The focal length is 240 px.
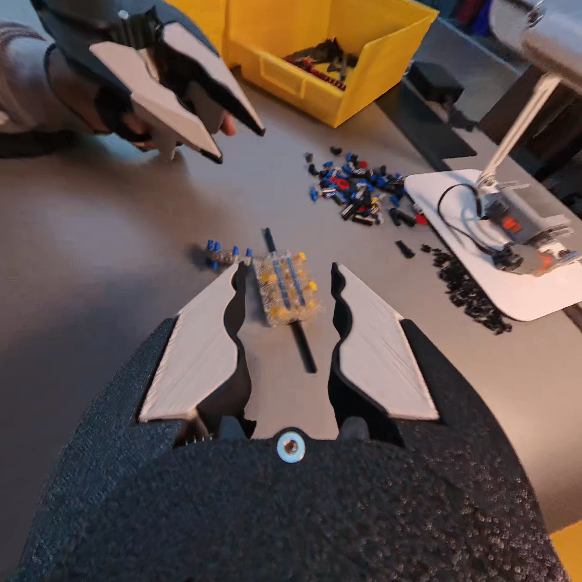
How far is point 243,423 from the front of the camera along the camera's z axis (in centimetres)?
17.1

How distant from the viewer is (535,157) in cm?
188.4

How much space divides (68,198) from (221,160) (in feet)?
0.589

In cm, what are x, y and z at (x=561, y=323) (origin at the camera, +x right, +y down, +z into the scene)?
(28.8, 3.5, 26.1)

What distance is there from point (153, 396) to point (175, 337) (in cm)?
2.2

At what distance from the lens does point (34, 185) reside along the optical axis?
24.2cm

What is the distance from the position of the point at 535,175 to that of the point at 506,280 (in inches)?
74.05

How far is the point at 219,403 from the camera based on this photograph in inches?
2.61

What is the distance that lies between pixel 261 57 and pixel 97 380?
1.460 feet

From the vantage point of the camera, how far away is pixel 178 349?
80mm

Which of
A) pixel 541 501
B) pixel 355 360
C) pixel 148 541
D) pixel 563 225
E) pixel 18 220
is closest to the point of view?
pixel 148 541

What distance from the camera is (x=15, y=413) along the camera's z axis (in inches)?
6.10

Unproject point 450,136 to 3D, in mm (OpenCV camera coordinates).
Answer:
(280, -270, 428)

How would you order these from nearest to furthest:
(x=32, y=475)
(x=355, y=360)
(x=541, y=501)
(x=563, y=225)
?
(x=355, y=360) → (x=32, y=475) → (x=541, y=501) → (x=563, y=225)

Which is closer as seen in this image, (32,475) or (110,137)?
(32,475)

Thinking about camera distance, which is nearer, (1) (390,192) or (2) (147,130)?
(2) (147,130)

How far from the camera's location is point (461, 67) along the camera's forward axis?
8.602 feet

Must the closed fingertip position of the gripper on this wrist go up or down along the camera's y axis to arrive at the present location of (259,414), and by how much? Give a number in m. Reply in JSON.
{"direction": "down", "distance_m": 0.104}

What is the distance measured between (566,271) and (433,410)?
0.381 metres

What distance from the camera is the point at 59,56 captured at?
0.645 ft

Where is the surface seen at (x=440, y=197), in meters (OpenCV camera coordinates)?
(0.186, -0.116, 0.303)

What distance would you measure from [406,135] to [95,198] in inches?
17.81

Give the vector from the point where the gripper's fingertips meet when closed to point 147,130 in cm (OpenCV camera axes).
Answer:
(-12.5, -12.5, 6.0)

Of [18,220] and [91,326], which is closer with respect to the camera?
[91,326]

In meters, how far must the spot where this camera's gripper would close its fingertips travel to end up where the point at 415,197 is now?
0.259

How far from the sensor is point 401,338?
85 mm

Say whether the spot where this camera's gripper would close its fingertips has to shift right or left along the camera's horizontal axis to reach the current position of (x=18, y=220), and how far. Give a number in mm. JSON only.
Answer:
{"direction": "left", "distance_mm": 246}
